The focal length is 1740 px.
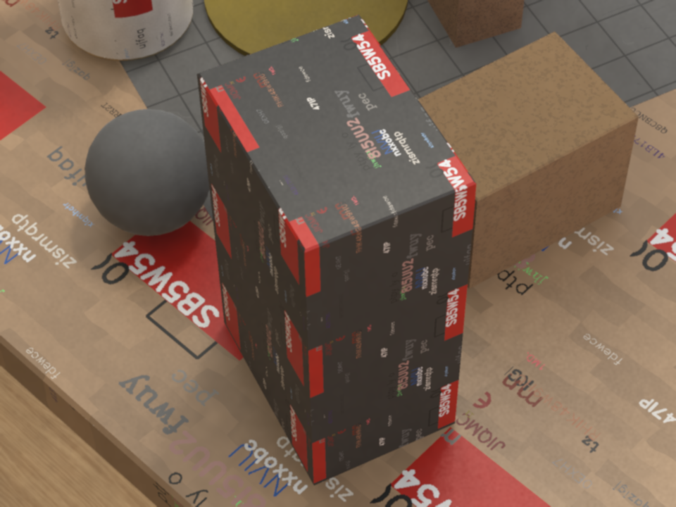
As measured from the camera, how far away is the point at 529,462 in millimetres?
722

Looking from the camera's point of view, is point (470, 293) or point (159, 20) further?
point (159, 20)

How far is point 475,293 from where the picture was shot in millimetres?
773

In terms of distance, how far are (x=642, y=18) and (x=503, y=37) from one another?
7.1 centimetres

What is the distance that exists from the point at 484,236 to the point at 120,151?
0.161 m

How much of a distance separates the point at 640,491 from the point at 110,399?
226 millimetres

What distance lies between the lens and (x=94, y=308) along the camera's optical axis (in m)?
0.770

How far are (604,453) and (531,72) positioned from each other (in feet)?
0.557

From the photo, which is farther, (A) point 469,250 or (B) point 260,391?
(B) point 260,391

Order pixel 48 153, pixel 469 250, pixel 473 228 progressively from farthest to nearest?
pixel 48 153 > pixel 473 228 > pixel 469 250

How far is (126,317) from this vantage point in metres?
0.767

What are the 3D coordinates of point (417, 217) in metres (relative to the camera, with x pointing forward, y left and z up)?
(0.600, -0.027, 0.012)

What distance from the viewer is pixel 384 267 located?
61.4 centimetres

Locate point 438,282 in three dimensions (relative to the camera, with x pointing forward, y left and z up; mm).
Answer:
(639, -37, -10)

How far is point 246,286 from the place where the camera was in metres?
0.692

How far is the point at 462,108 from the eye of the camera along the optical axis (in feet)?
2.464

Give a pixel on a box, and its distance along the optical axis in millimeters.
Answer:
(339,243), 590 millimeters

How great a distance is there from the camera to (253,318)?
2.306 feet
